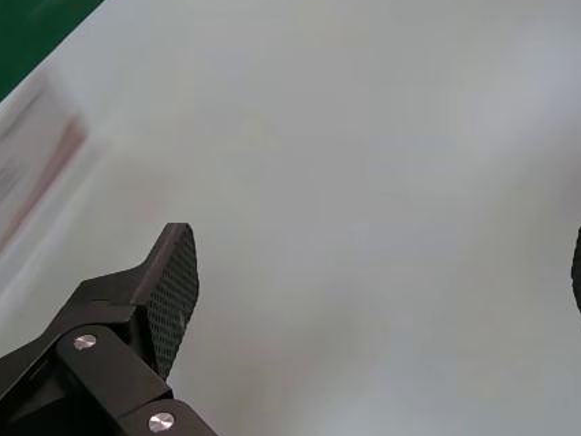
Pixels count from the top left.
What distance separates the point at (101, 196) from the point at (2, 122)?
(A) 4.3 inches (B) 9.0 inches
A
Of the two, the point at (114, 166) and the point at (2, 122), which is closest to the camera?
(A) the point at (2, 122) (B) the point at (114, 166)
A
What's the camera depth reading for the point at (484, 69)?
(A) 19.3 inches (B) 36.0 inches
A
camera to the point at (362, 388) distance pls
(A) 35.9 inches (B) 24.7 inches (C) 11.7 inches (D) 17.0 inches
D
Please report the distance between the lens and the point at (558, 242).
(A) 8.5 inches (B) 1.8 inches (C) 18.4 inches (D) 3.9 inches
C
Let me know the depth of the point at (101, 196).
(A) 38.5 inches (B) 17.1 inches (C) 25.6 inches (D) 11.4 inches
B
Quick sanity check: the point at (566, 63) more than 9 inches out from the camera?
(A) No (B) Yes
B
